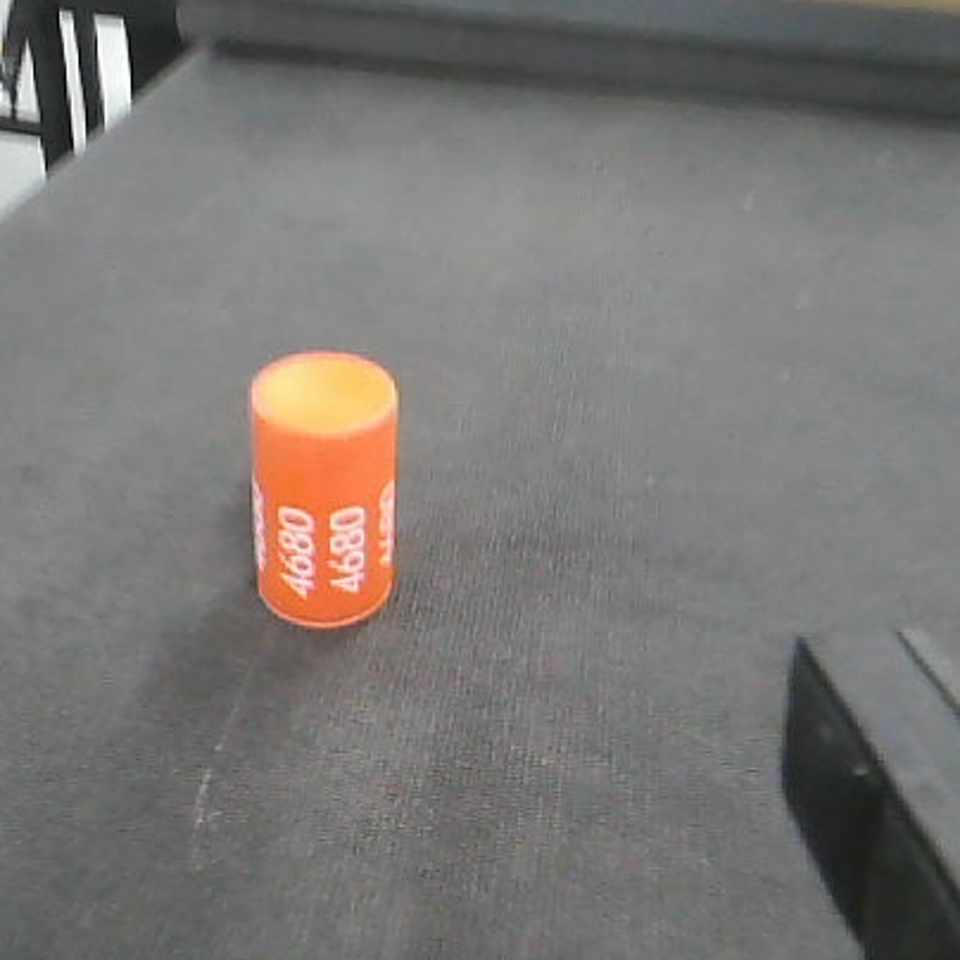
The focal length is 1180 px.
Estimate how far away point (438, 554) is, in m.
0.42
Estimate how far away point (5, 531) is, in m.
0.43
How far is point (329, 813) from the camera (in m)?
0.33
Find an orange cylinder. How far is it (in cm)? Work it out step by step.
Pixel: (319, 405)
Endpoints: (324, 352), (324, 626)
Span in pixels = 626 − 352 = 274 px
Physical span ≈ 9.0 cm
Distance = focal length × physical span / span in pixels = 1180 × 9.0 / 274 = 38.8 cm
